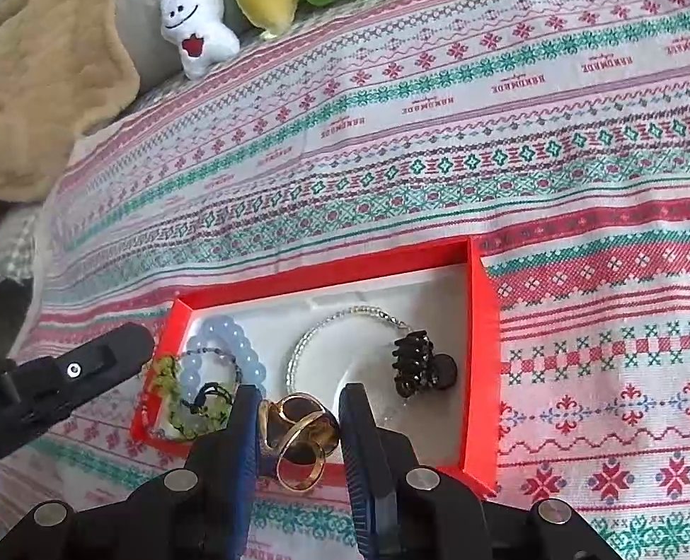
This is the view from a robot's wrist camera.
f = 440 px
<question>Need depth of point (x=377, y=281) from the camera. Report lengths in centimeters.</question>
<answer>The depth is 19.7 centimeters.</answer>
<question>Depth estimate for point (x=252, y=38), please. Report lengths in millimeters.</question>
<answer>Depth: 570 millimeters.</answer>
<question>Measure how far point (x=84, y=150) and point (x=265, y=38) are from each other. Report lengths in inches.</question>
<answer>It's about 13.3 inches.</answer>
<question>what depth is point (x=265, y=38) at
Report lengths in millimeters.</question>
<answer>Approximately 550 millimeters.</answer>
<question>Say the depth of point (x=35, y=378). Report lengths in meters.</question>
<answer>Roughly 0.113 meters.</answer>
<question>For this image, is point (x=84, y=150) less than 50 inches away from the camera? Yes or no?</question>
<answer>yes</answer>
